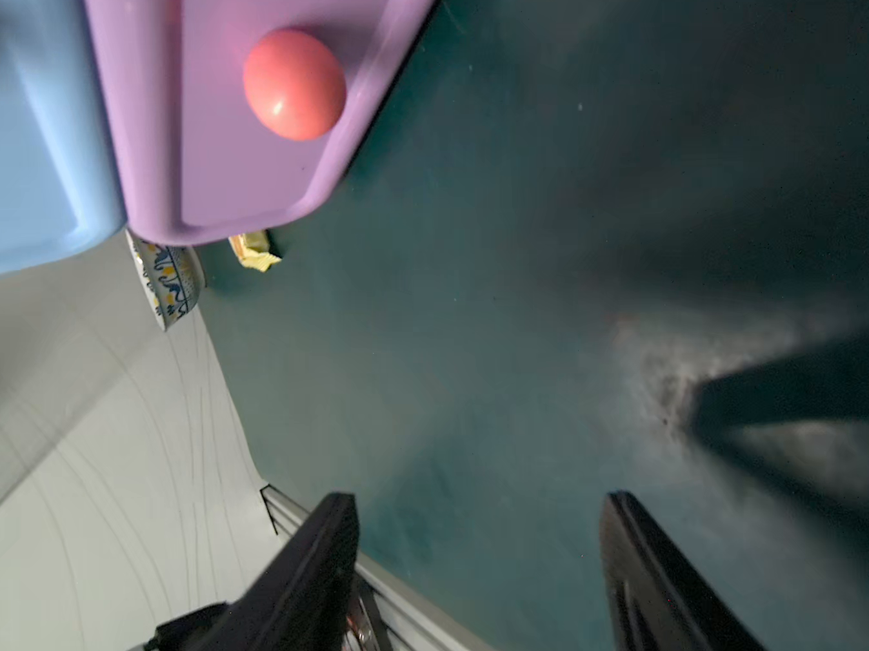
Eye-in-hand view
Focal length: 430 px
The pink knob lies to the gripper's left.
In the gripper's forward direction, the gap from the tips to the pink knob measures 4.6 cm.
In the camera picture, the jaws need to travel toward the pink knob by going up.
